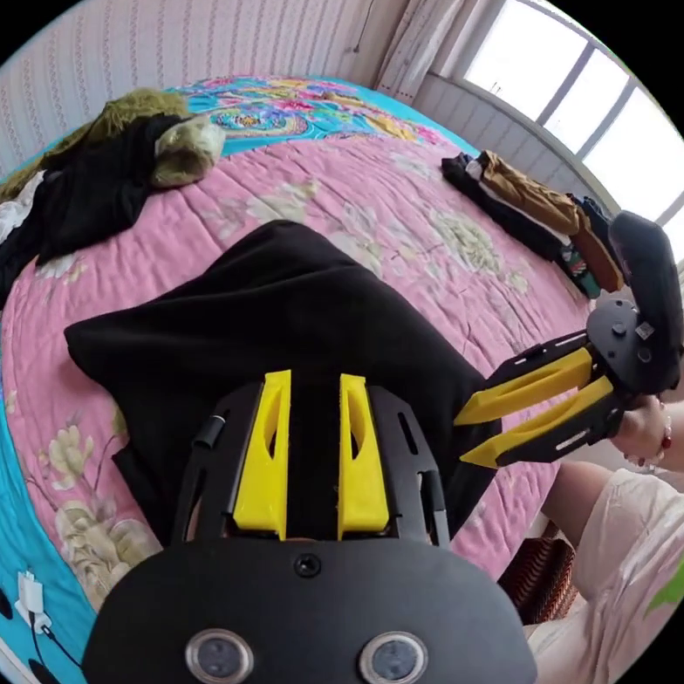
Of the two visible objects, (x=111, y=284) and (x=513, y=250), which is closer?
(x=111, y=284)

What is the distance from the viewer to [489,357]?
394mm

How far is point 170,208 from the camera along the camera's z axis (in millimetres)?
343

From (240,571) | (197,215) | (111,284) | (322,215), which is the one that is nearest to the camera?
(240,571)

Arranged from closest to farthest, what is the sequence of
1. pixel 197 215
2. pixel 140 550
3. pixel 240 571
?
1. pixel 240 571
2. pixel 140 550
3. pixel 197 215

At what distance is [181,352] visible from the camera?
22.2 cm

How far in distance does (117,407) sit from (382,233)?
0.509m

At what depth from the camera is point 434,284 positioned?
17.35 inches

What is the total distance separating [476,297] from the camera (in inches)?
18.24

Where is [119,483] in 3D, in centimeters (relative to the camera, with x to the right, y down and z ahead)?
(-24.4, 14.9, 16.5)

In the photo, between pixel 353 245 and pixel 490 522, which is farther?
pixel 353 245

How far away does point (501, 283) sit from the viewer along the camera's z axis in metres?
0.517

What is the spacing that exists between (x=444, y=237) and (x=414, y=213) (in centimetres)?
8.8

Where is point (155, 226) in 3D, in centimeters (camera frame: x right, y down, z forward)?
(-30.5, -20.8, 31.5)

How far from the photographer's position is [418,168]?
65.5 cm

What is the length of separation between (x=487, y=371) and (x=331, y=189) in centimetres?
45.9

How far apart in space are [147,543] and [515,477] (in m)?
0.523

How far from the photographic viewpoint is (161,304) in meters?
0.229

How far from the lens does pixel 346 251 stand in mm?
401

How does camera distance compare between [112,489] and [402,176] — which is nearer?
[112,489]

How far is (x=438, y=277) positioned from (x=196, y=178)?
1.705 ft

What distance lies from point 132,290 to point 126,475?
0.242 metres

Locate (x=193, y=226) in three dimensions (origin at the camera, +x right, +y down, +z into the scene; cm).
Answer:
(-23.6, -19.7, 33.3)
